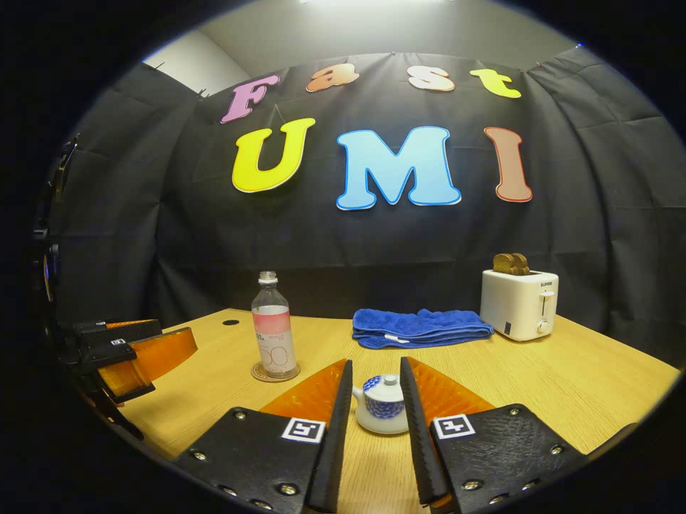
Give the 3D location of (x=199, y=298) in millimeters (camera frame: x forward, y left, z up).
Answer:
(845, 634, -194)

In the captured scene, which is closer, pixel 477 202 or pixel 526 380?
pixel 526 380

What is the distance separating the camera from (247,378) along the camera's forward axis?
0.33 meters

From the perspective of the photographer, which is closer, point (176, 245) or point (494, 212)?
point (494, 212)

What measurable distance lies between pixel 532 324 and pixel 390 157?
26.46 inches

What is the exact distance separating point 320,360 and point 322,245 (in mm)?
407

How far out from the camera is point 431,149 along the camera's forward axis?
0.64 m

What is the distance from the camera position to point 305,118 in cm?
71.7

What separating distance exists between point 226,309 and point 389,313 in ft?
2.15

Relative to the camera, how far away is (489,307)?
1.631 feet

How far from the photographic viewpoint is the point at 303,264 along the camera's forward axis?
72.2 cm

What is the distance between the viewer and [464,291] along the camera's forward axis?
618 millimetres

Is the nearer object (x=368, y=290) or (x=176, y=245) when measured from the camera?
(x=368, y=290)

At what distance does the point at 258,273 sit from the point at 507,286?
74.7 centimetres

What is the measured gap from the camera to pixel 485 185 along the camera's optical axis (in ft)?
1.97

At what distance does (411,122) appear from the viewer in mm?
664

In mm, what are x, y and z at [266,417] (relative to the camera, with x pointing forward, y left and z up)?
(64, 33, -69)

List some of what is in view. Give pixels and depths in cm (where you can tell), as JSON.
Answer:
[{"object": "wooden table", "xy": [556, 379]}, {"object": "toaster", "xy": [519, 305], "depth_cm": 35.9}]
